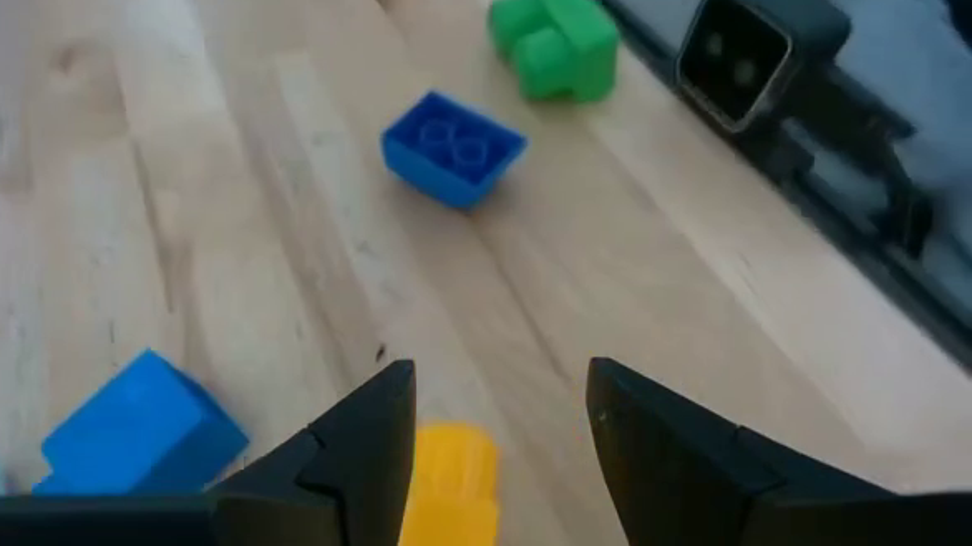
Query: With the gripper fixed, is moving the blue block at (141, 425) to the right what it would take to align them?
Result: yes
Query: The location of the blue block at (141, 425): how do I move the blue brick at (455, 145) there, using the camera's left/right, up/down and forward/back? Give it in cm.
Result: 8.8 cm to the left / 9.2 cm down / 5.7 cm back
